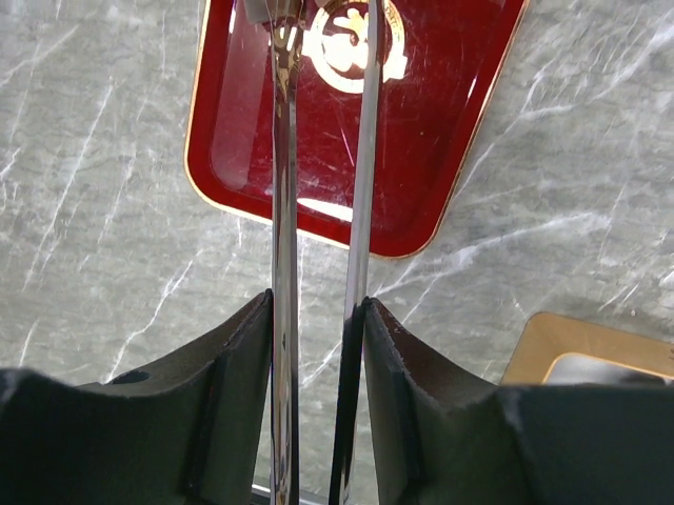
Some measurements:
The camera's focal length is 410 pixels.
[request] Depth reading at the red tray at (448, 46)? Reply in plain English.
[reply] The range from the camera to the red tray at (448, 46) is 24 centimetres.
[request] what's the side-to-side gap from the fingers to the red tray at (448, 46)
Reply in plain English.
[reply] To be in line with the red tray at (448, 46), the fingertips should slide 7 centimetres right.
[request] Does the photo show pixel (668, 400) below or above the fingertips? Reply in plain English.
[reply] In the photo, pixel (668, 400) is below the fingertips.
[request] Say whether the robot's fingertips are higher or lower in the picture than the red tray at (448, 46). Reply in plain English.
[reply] In the picture, the robot's fingertips appear lower than the red tray at (448, 46).
